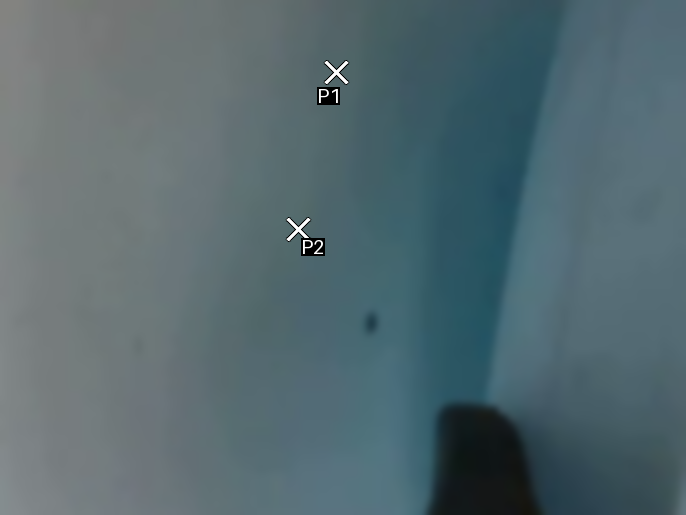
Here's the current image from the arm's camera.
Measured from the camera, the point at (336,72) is 15 cm away.
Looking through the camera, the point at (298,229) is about 15 cm away.
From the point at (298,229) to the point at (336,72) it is 2 cm.
